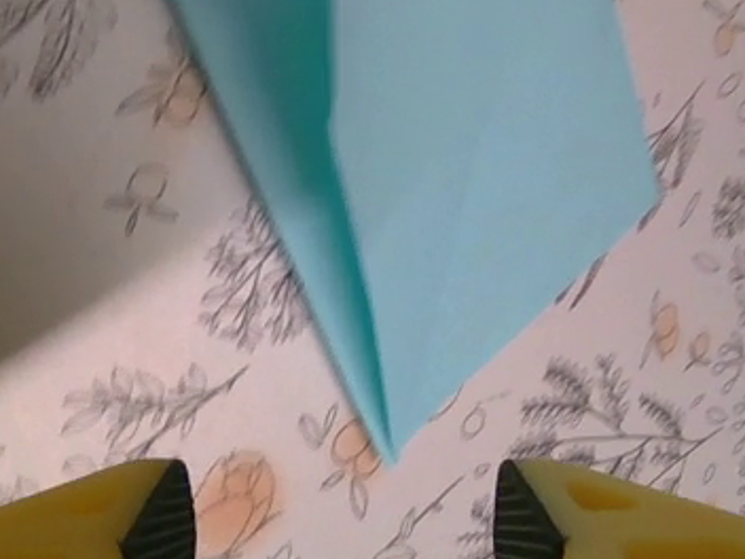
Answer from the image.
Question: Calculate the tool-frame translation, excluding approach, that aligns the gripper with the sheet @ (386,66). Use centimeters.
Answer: right by 0.8 and up by 2.8

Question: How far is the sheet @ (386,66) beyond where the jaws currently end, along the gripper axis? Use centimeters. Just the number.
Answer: 7.3

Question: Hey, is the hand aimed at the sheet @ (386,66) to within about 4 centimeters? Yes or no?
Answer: yes

